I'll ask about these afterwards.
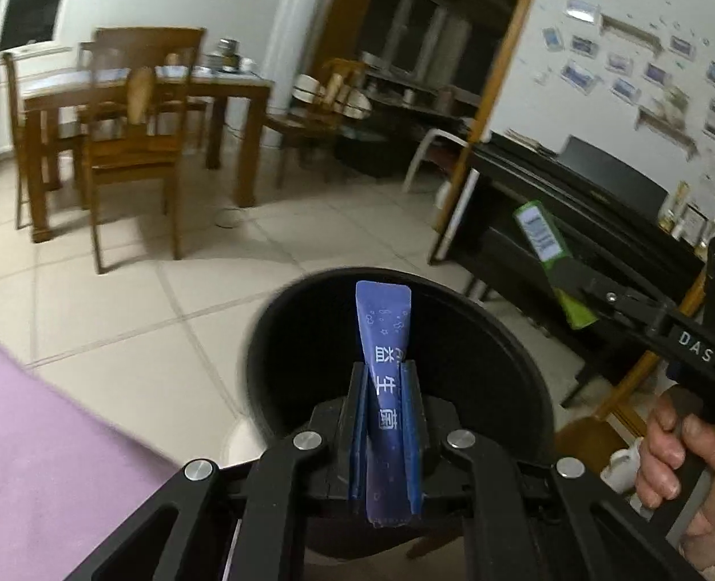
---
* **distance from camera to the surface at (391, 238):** 2.25 metres.
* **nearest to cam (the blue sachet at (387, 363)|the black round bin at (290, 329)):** The blue sachet.
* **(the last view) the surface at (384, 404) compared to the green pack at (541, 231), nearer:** The surface at (384, 404).
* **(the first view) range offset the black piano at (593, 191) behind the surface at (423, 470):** 1.19 metres.
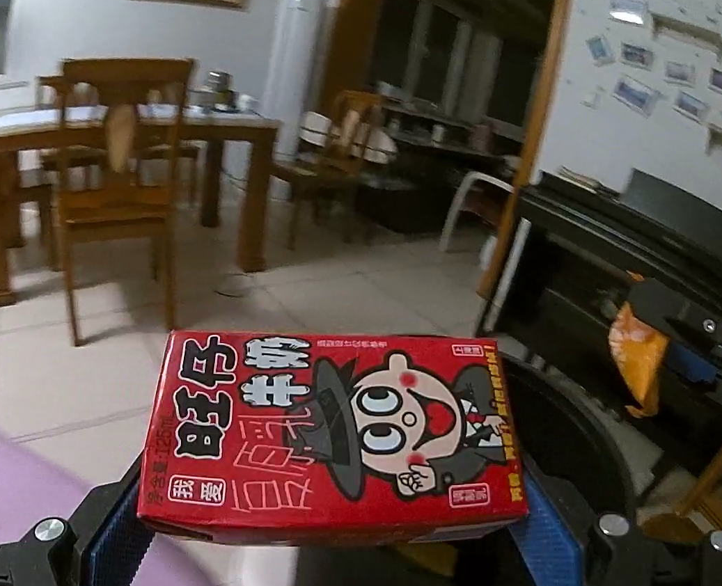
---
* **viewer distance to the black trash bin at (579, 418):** 0.36 metres.
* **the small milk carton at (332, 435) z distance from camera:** 0.09 metres.
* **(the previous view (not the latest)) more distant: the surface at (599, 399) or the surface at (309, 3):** The surface at (309, 3).
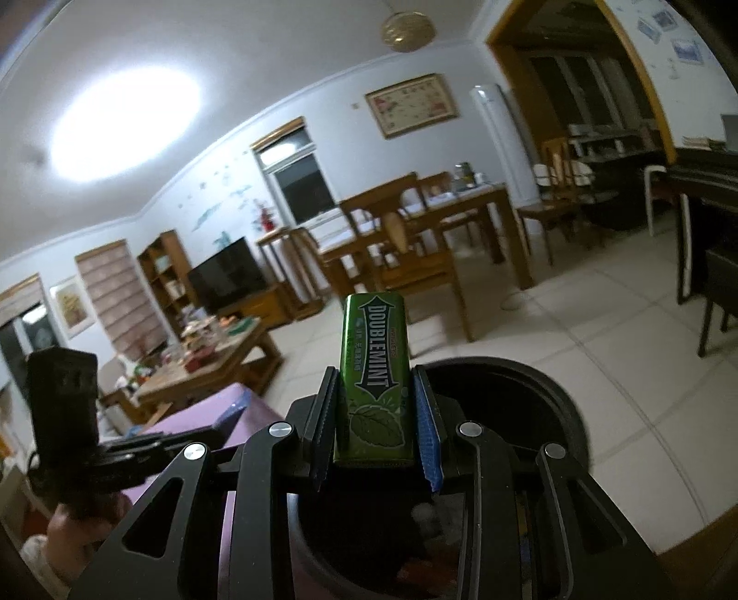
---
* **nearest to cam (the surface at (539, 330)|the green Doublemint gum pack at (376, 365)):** The green Doublemint gum pack at (376, 365).
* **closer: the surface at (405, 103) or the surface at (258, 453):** The surface at (258, 453).
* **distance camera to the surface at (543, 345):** 1.31 metres.
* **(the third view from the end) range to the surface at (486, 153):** 1.61 metres.
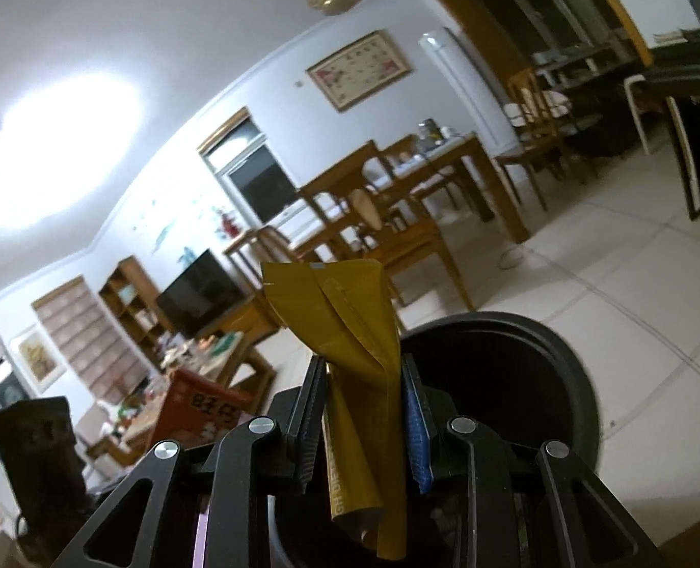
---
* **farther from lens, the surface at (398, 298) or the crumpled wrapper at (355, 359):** The surface at (398, 298).
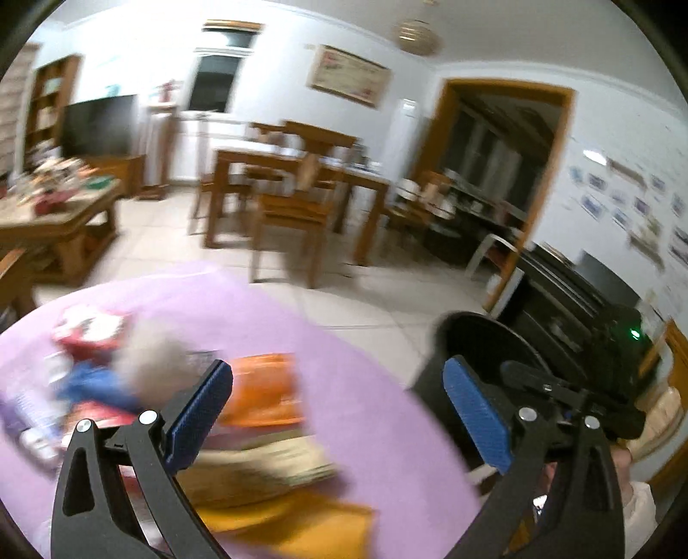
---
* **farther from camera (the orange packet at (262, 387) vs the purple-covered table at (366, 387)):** The purple-covered table.
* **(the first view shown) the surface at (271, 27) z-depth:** 2.82 metres.
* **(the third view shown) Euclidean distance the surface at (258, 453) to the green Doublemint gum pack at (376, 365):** 0.06 metres.
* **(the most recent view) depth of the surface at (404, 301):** 2.07 metres.
